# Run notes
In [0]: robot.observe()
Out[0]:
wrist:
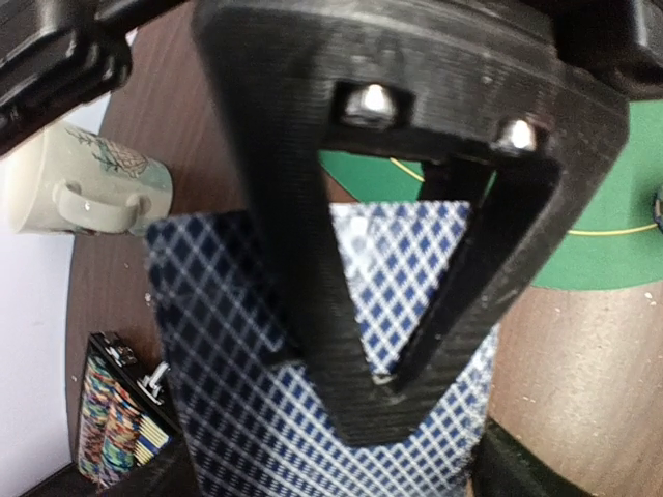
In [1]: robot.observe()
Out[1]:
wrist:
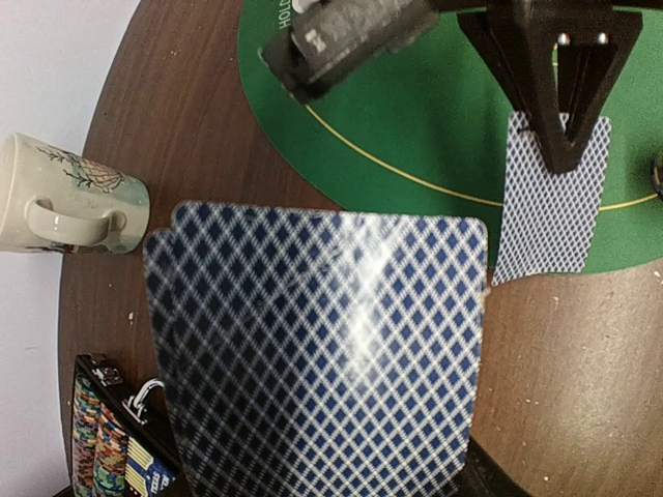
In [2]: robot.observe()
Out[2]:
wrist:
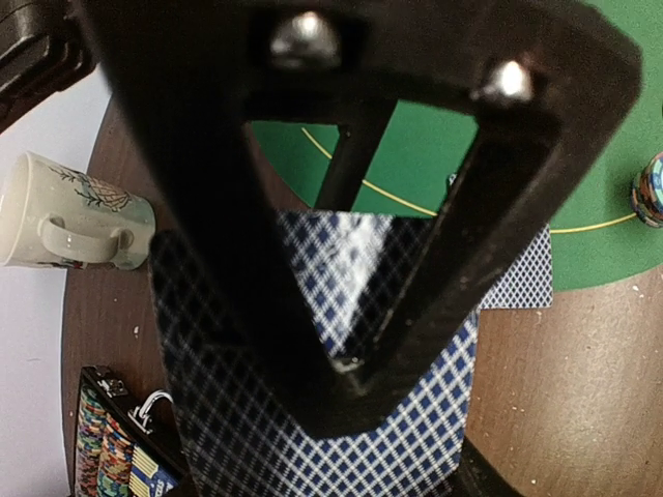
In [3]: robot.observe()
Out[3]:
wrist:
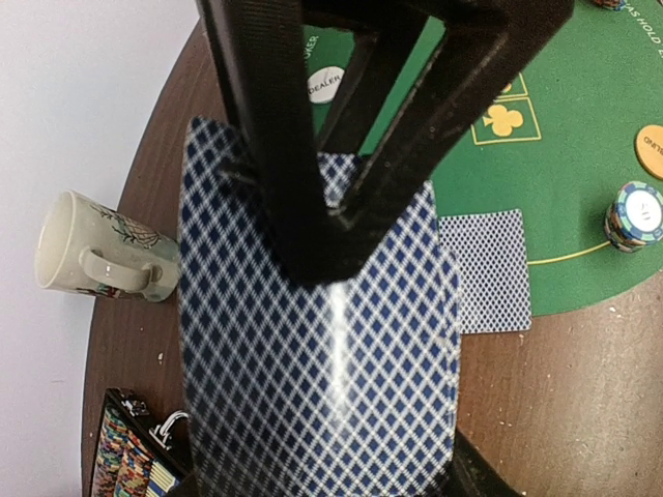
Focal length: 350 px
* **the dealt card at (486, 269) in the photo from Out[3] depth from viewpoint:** 229 mm
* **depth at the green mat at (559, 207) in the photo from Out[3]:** 219 mm
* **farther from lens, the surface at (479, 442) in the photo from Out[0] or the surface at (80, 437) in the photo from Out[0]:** the surface at (80, 437) in the photo from Out[0]
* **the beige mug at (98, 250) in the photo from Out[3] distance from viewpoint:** 242 mm
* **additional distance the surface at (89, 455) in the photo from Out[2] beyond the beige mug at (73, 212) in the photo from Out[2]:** 54 mm
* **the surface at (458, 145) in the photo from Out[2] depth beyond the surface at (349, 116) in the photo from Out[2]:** 109 mm
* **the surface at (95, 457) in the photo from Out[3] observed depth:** 289 mm
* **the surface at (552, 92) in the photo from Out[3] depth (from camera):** 237 mm
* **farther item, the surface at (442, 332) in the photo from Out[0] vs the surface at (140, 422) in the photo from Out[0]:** the surface at (140, 422) in the photo from Out[0]
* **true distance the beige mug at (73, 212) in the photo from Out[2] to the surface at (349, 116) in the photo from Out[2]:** 228 mm
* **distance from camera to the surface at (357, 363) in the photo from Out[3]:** 66 mm
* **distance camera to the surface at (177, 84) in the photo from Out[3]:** 451 mm
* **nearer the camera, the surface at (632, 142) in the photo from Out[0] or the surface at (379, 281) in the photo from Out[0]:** the surface at (379, 281) in the photo from Out[0]
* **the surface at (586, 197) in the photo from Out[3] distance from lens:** 212 mm
